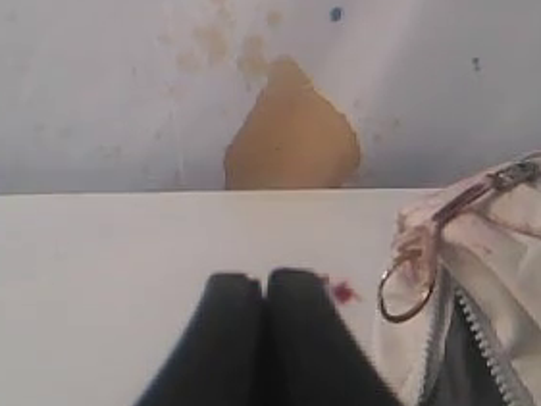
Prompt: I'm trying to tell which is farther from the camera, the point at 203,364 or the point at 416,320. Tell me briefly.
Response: My answer is the point at 416,320.

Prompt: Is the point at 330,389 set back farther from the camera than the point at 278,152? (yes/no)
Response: no

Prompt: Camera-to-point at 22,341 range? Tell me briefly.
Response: Depth: 0.591 m.

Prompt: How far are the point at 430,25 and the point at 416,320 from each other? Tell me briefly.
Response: 0.412 m or so.

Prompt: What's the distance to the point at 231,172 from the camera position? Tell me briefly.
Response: Looks like 0.826 m.

